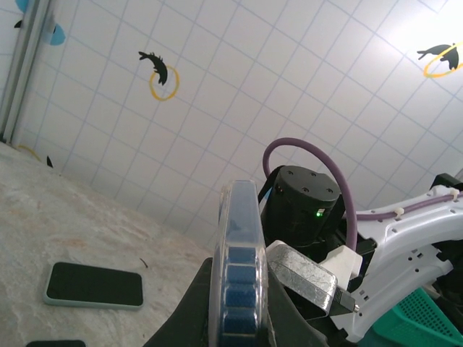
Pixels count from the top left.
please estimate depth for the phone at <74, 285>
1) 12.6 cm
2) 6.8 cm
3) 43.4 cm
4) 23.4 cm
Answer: 3) 43.4 cm
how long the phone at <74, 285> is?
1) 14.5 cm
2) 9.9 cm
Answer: 1) 14.5 cm
